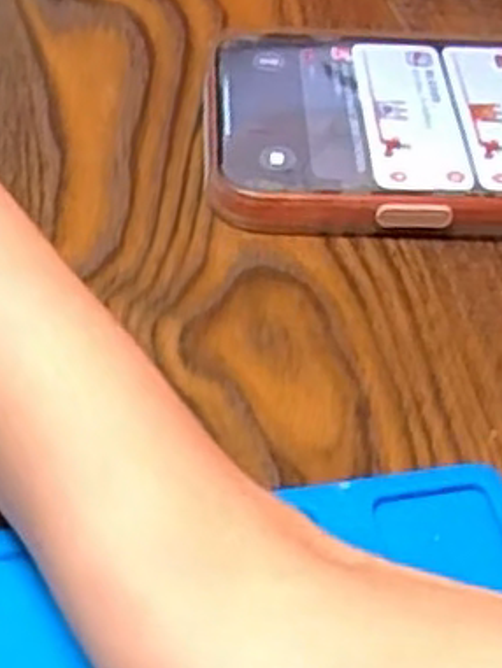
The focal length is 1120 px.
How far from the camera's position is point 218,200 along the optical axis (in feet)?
0.939

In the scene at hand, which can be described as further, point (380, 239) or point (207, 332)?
point (380, 239)

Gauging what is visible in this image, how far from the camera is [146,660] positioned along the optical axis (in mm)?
162

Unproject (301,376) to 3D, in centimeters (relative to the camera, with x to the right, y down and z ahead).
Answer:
(1.1, 0.9, 25.4)

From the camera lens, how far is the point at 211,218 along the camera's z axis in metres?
0.289

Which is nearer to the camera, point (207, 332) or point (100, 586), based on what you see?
point (100, 586)

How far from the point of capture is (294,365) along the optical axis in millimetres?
256

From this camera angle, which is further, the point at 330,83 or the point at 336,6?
the point at 336,6

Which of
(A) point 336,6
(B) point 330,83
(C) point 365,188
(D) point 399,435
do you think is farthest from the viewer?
(A) point 336,6

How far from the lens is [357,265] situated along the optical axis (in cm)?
28.0

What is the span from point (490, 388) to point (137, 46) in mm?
166

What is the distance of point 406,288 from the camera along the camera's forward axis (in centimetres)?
27.7

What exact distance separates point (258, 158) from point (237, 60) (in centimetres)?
4.6

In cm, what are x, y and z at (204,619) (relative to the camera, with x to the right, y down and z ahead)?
(-0.6, 3.9, 15.9)

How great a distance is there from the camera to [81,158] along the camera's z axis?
29.8 cm

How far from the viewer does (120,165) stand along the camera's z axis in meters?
0.295

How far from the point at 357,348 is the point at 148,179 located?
0.251 feet

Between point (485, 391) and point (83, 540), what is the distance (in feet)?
0.388

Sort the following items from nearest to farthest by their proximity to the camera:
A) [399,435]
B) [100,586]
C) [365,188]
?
[100,586] → [399,435] → [365,188]

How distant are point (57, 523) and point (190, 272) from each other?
0.360 feet

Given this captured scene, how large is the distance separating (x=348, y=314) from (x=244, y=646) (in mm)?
125

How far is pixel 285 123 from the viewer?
0.993ft

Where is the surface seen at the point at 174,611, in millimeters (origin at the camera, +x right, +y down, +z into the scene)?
(-10, 38, 161)
